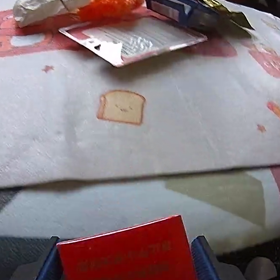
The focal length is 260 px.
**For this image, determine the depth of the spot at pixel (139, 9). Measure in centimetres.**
38.6

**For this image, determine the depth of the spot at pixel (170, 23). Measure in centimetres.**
35.6

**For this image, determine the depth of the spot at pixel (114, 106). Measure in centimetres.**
22.6

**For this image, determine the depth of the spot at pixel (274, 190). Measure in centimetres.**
19.7

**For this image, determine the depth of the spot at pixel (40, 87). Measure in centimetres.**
23.0

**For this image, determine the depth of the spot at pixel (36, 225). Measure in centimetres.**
14.7

